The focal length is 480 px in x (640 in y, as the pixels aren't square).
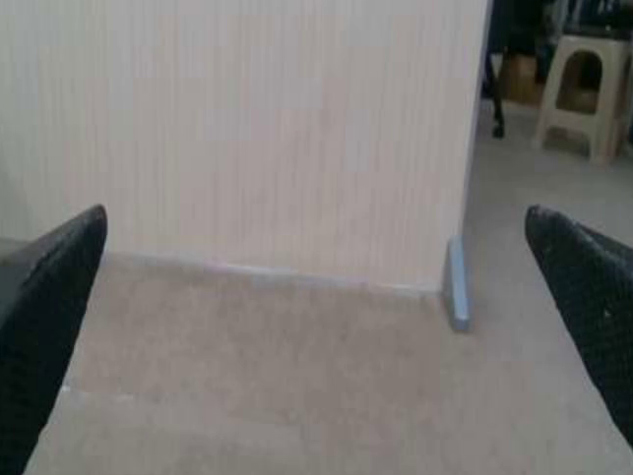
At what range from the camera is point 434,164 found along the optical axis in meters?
1.115

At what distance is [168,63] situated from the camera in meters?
1.057

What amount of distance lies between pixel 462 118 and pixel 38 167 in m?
1.032

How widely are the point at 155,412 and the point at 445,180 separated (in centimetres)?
73.4

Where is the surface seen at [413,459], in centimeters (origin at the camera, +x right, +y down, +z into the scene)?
(15.3, 26.5, 78.3)

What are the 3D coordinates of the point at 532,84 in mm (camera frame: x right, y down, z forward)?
(1676, -906, 3829)

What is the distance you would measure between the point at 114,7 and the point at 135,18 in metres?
0.050

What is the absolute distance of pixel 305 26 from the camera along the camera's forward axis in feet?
3.351

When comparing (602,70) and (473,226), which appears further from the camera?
(602,70)

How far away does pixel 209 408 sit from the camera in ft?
2.664

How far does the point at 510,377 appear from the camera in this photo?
0.997m

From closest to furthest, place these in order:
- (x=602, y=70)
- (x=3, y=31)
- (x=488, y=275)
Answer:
(x=3, y=31) < (x=488, y=275) < (x=602, y=70)

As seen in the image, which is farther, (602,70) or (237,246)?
(602,70)

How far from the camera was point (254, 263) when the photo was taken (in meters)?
1.213

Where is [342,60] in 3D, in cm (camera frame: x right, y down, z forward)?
(5.4, -29.2, 104.4)

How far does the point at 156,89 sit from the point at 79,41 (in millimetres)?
195

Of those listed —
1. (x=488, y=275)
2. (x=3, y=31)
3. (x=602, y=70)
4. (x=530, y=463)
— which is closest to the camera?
(x=530, y=463)

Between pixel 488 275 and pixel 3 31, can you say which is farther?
pixel 488 275

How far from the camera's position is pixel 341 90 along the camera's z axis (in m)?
1.065

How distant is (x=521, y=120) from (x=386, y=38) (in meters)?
2.611

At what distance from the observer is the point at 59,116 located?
110.4 cm

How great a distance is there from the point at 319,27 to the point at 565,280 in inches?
38.26

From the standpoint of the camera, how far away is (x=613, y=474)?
81.5 centimetres
